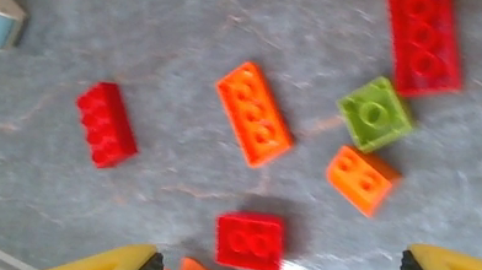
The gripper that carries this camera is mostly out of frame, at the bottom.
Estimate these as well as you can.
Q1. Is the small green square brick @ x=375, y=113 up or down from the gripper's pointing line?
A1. down

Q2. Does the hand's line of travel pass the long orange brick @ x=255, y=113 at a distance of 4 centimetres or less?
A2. no

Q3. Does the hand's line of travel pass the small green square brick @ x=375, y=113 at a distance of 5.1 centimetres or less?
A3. no

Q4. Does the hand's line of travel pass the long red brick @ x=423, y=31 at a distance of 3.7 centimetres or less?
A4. no

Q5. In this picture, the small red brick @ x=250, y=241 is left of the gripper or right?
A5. left

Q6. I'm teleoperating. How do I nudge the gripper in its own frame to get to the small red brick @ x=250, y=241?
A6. left by 1.9 centimetres, down by 14.9 centimetres, forward by 16.1 centimetres

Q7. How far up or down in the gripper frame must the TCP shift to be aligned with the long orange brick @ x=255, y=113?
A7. down by 8.5 centimetres

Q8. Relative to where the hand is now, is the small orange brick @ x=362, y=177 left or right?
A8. right

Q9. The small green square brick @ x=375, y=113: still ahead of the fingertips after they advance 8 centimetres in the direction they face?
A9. yes

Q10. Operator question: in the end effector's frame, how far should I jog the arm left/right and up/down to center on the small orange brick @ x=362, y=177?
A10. right by 4.4 centimetres, down by 8.5 centimetres

